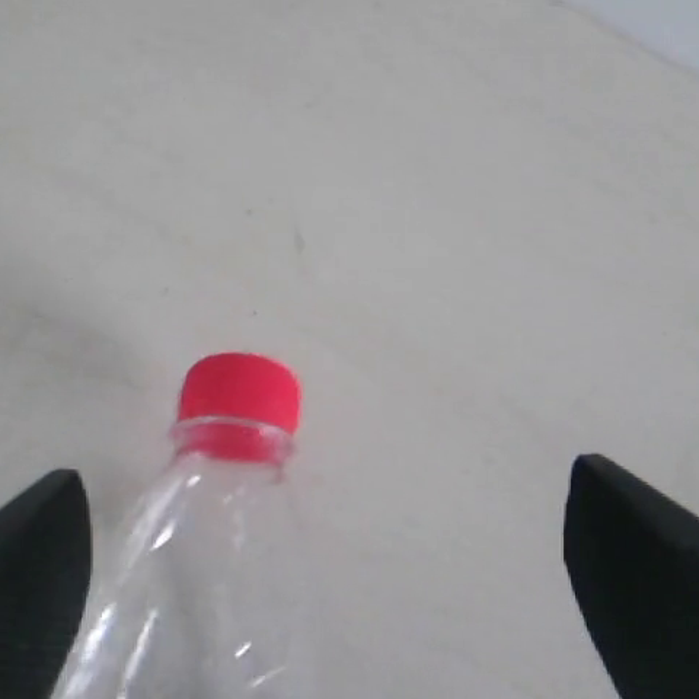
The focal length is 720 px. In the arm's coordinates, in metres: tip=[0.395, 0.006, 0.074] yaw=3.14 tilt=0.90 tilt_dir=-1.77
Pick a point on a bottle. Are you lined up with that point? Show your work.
Bottle: at (197, 584)
Spot straight below the gripper: (239, 598)
Error right in the image ≈ -0.012 m
Error up in the image ≈ 0.003 m
Image right, in the arm's axes = (cos(yaw), sin(yaw)) = (cos(3.14), sin(3.14)) = (-1.000, 0.002)
Image up, in the arm's axes = (-sin(yaw), cos(yaw)) = (-0.002, -1.000)
Move = error right × image right + error up × image up = -0.012 × (-1.000, 0.002) + 0.003 × (-0.002, -1.000) = (0.012, -0.003) m
Target = tip + move = (0.395, 0.006) + (0.012, -0.003) = (0.407, 0.003) m
Length of the move = √(0.012² + (-0.003)²) = 0.012 m
Lined up (within 0.02 m)? 0.012 < 0.02, so yes
